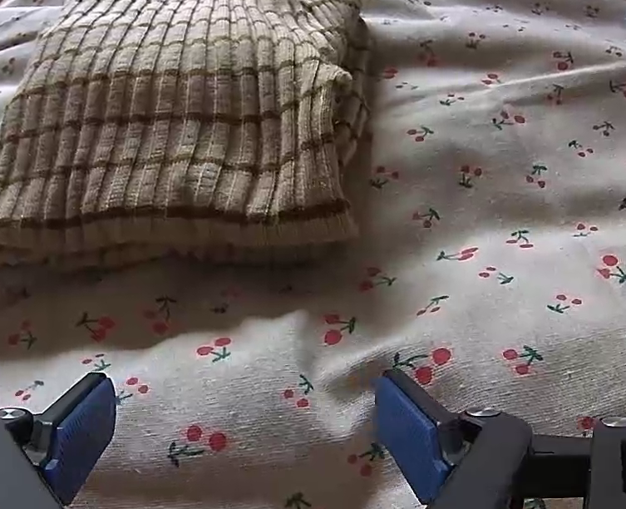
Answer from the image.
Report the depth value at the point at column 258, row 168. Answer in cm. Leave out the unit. 25.5
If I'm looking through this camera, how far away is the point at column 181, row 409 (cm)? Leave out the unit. 19.5
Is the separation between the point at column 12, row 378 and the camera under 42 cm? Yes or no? yes
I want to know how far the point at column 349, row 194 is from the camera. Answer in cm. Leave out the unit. 28.0
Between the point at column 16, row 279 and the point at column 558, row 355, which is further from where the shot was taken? point at column 16, row 279
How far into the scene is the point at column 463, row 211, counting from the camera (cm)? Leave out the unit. 27.3
